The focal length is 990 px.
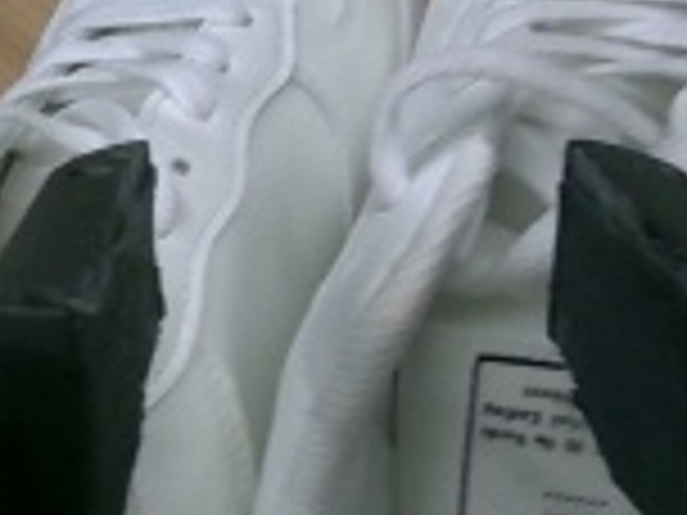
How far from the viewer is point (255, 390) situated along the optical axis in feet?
0.513

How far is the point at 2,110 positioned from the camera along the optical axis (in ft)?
0.567

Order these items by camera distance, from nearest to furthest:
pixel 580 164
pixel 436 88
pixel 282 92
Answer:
1. pixel 580 164
2. pixel 436 88
3. pixel 282 92

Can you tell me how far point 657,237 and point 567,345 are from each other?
0.064ft

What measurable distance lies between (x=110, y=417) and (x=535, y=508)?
0.090 meters

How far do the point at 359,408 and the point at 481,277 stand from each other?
2.8cm

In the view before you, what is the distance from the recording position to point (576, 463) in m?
0.146

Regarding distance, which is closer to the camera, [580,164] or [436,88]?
[580,164]

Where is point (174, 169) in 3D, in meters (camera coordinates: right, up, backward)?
(-0.029, 0.015, -0.166)

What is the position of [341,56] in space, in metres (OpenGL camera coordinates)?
(-0.001, 0.043, -0.208)

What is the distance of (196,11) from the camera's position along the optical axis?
7.83 inches

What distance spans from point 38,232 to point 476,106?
0.081 metres

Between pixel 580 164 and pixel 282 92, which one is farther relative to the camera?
pixel 282 92

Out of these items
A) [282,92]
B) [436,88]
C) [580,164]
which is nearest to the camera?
[580,164]

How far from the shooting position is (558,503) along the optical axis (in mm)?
148

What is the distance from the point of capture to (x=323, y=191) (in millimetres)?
190

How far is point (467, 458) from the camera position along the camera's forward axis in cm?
15.2

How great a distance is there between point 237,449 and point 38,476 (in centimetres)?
7.9

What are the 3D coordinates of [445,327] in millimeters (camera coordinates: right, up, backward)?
(15, -10, -149)

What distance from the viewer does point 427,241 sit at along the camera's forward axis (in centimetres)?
13.4

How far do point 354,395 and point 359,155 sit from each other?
8.0cm

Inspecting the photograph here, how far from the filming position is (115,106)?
0.589 feet
